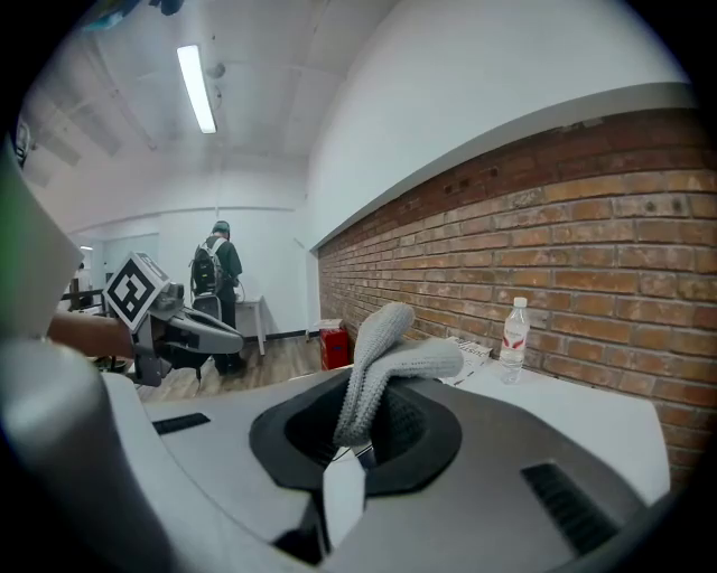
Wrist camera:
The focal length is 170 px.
For this image, determine the depth of the cloth near (x=392, y=356). I need it in feet. Answer in a sentence.
The cloth near (x=392, y=356) is at a depth of 0.3 feet.
Which is closer: the spot at (x=404, y=234), the spot at (x=269, y=346)? Answer in a sentence.
Looking at the spot at (x=404, y=234) and the spot at (x=269, y=346), what sits nearer the lens is the spot at (x=404, y=234).
What is the depth value of the spot at (x=343, y=294) (feet)? Answer in a sentence.
The distance between the lens and the spot at (x=343, y=294) is 5.6 feet.
Distance of the spot at (x=240, y=212) from the lens (feet)? Answer in a sentence.
The camera sees the spot at (x=240, y=212) at a depth of 7.4 feet.
Nearer to camera: the spot at (x=323, y=177), or the spot at (x=280, y=194)? Answer in a sentence.
Out of the spot at (x=323, y=177) and the spot at (x=280, y=194), closest to the camera is the spot at (x=323, y=177).
What's the straight distance from the spot at (x=512, y=221) over to the cloth near (x=392, y=356) (feet)? Answer in a sentence.
The 3D distance between the spot at (x=512, y=221) and the cloth near (x=392, y=356) comes to 1.9 feet.
Depth to the spot at (x=512, y=221), please. I need it in feet. Answer in a sentence.
The estimated depth of the spot at (x=512, y=221) from the camera is 1.3 feet.
